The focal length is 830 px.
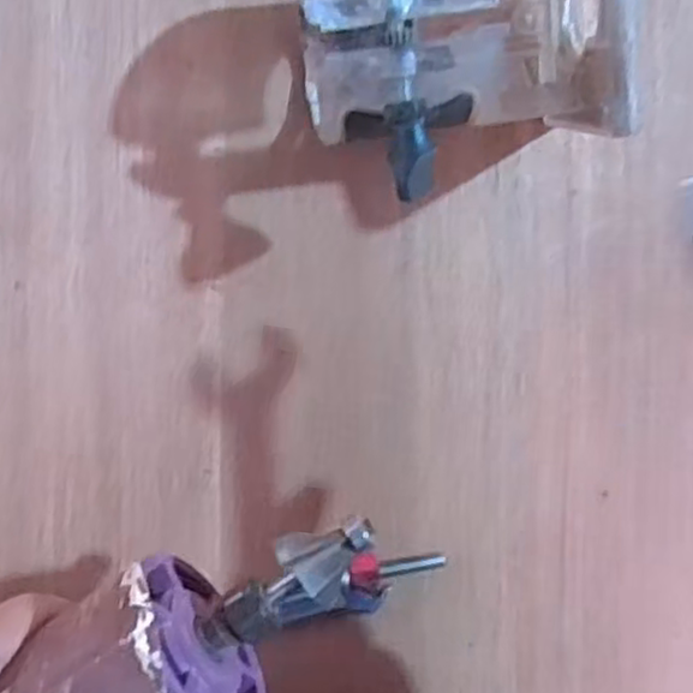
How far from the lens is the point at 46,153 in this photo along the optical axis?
1.078ft

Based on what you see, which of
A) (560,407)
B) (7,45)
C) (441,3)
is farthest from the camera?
(560,407)

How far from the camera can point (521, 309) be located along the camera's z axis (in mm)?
355

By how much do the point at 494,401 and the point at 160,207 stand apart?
0.534ft

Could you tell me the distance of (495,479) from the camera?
1.199 feet

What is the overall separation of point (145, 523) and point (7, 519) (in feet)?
0.180

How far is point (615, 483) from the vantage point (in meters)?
0.369

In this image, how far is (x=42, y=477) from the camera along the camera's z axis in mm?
343

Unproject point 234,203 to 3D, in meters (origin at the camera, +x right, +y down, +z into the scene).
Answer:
(-0.046, -0.058, 0.338)

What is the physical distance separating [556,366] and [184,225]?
169mm

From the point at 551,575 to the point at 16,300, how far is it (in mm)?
257

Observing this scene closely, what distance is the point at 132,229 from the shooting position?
0.335 meters

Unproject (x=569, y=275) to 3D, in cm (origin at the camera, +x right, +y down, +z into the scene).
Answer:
(9.7, -3.1, 35.7)

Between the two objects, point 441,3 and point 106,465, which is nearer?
point 441,3

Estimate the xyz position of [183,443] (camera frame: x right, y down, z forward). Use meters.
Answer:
(-0.068, 0.040, 0.348)

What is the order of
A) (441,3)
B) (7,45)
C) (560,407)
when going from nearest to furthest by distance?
(441,3) → (7,45) → (560,407)

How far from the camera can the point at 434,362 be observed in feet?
1.164

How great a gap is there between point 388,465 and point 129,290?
5.15 inches

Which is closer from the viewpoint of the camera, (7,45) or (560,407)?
(7,45)

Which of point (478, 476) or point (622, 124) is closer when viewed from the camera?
point (622, 124)

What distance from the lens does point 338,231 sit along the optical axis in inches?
13.53

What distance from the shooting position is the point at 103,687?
23.1 centimetres

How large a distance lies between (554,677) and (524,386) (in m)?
0.135
